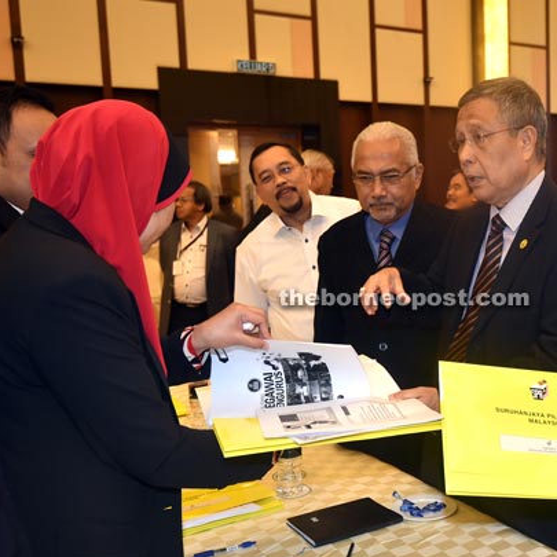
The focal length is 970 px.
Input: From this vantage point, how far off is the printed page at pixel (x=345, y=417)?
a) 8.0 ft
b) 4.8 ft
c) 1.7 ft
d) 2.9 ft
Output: b
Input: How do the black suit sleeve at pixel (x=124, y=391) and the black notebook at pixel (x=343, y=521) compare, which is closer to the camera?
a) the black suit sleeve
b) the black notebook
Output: a
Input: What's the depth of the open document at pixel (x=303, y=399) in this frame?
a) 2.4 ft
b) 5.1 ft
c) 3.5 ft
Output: b
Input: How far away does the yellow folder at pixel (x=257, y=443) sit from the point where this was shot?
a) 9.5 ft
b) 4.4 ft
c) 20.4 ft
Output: b
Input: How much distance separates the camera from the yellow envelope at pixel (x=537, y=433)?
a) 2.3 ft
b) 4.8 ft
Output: b
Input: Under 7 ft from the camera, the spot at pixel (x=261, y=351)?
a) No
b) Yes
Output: b
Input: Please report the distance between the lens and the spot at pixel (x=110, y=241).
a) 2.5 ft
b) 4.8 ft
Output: b
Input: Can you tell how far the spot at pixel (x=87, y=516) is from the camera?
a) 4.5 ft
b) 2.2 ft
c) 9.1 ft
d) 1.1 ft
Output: a
